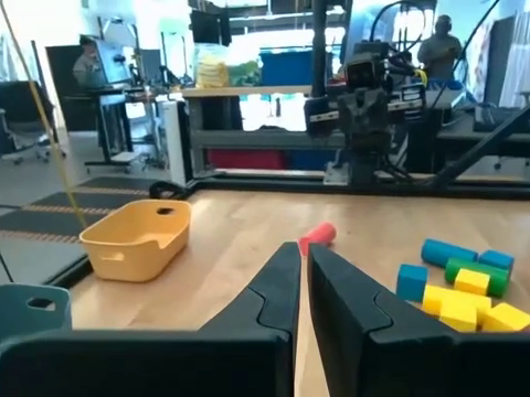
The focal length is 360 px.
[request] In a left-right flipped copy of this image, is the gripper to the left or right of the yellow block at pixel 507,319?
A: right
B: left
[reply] A: right
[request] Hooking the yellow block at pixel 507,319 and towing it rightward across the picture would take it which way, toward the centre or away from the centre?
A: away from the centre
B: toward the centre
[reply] A: away from the centre
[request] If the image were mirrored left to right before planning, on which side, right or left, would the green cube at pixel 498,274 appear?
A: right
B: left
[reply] B: left
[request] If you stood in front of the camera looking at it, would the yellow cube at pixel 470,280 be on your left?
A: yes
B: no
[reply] A: yes
